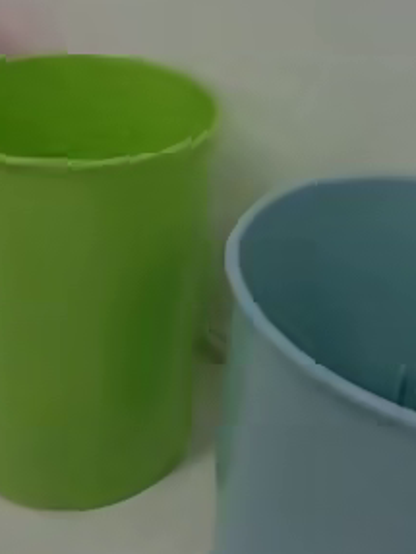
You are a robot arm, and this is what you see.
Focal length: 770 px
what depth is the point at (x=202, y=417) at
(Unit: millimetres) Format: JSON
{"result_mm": 516}

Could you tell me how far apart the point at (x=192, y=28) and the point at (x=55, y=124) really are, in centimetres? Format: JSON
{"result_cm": 10.7}

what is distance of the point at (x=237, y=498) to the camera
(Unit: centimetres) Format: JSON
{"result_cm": 29.4}

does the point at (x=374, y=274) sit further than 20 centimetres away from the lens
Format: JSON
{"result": true}

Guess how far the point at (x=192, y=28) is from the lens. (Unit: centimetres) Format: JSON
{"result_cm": 46.9}

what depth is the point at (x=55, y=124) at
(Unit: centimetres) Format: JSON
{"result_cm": 47.0}

